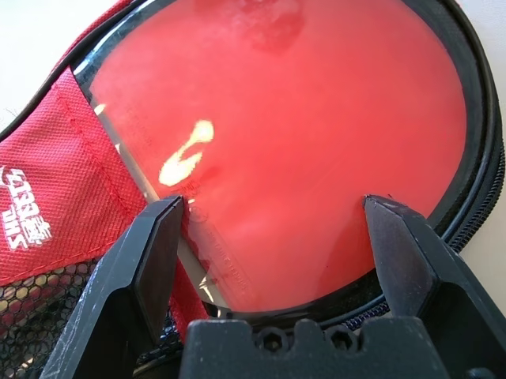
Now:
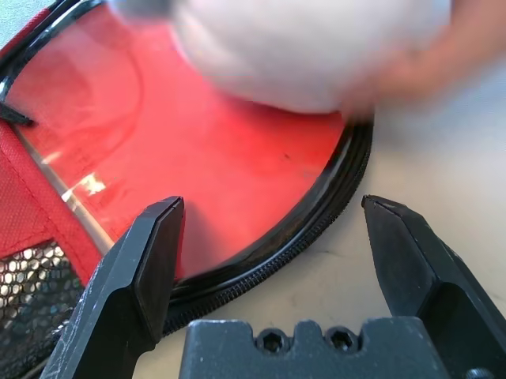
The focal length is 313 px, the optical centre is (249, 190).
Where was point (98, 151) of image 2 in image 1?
[182, 133]
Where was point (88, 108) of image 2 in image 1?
[175, 83]
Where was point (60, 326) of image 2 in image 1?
hidden
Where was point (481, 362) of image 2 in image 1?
on the gripper
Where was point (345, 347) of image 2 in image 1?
on the gripper
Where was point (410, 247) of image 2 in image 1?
on the gripper
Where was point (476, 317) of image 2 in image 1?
on the gripper
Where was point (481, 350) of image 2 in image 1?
on the gripper
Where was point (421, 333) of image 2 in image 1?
on the gripper
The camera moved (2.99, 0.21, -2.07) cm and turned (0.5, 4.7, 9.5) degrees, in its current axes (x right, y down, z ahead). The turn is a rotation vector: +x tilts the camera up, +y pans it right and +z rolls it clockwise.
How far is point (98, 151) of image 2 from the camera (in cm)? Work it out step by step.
Same point in image 1: (182, 133)
Lens distortion: small
Corrected for the turn = (182, 133) rotated by (-0.5, -4.7, -9.5) degrees = (146, 149)
Parallax in x = 146 - 98 = 48 px
Pixels from centre = 146 - 249 = -103 px
Depth = (focal length · move right - pixels from centre · move ahead) / parallax = (313 · 2.99 - (-103) · (-2.07)) / 48 = (935.87 - 213.21) / 48 = 722.66 / 48 = 15.1 cm
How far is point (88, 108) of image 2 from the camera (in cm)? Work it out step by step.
Same point in image 1: (175, 83)
Lens distortion: small
Corrected for the turn = (175, 83) rotated by (-0.5, -4.7, -9.5) degrees = (131, 99)
Parallax in x = 131 - 88 = 43 px
Pixels from centre = 131 - 249 = -118 px
Depth = (focal length · move right - pixels from centre · move ahead) / parallax = (313 · 2.99 - (-118) · (-2.07)) / 43 = (935.87 - 244.26) / 43 = 691.61 / 43 = 16.1 cm
